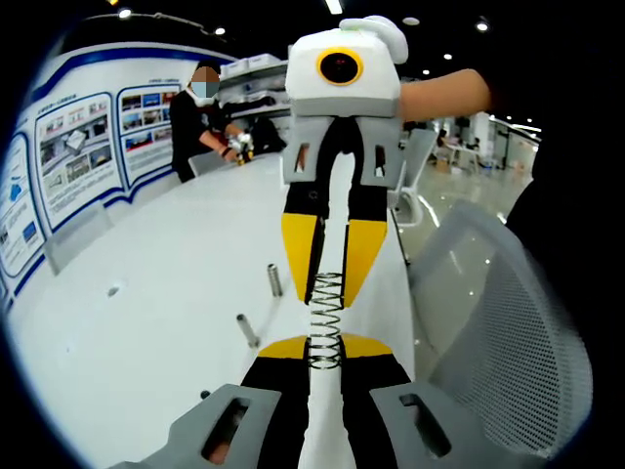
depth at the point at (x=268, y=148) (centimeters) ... 210
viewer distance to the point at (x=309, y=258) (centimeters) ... 11
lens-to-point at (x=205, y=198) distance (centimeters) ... 75
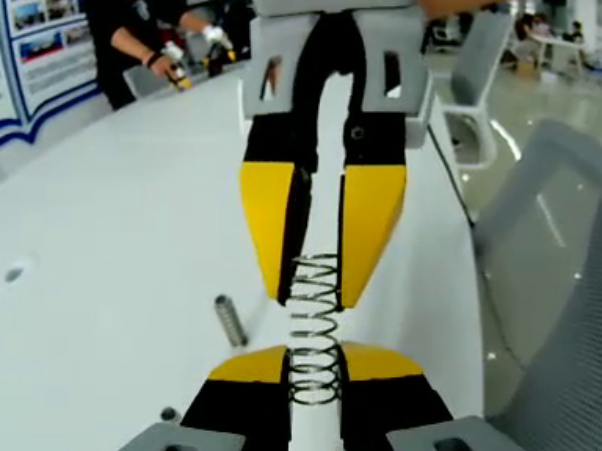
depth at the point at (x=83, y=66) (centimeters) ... 186
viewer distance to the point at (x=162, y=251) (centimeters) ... 39
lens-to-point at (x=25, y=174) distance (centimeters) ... 71
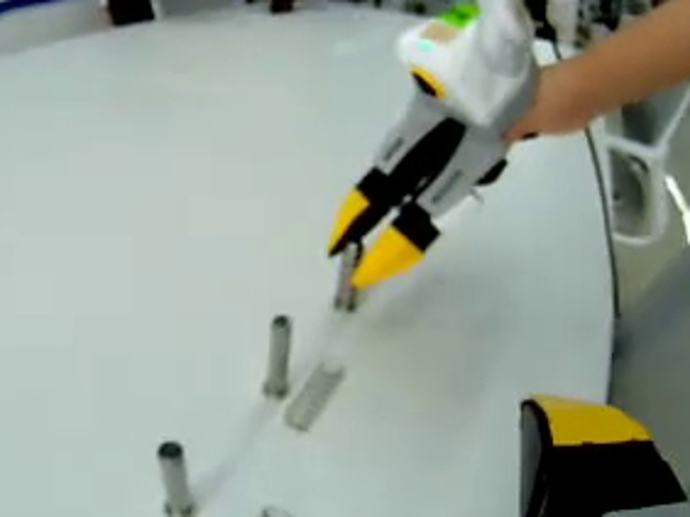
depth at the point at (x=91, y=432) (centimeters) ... 26
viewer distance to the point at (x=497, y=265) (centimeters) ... 45
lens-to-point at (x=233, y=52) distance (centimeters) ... 98
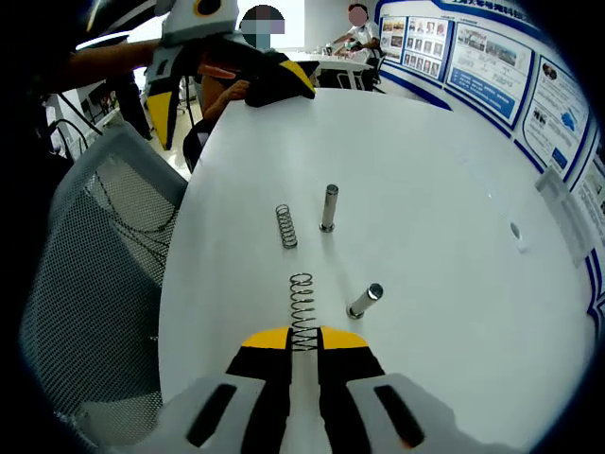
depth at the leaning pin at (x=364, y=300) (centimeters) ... 13
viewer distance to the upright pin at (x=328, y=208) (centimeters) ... 20
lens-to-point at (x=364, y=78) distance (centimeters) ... 177
